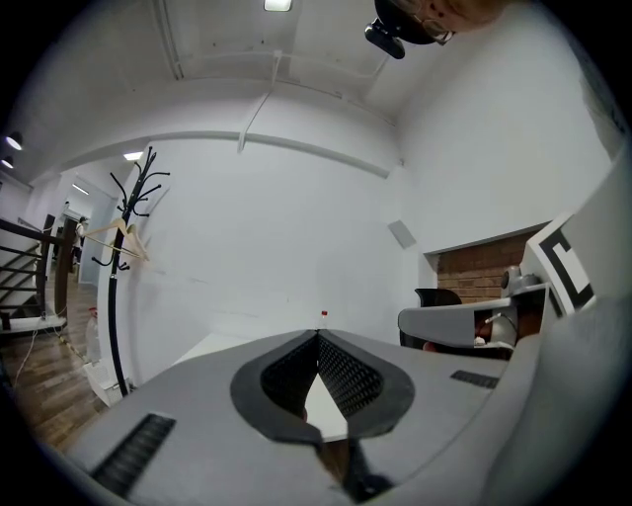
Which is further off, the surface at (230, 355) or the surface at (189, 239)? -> The surface at (189, 239).
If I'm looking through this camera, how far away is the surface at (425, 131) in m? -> 0.990 metres.
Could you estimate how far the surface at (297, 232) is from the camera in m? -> 0.970 metres.
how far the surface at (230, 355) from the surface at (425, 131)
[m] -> 1.847 metres.
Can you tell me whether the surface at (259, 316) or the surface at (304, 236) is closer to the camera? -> The surface at (259, 316).
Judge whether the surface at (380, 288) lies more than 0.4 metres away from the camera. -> Yes.
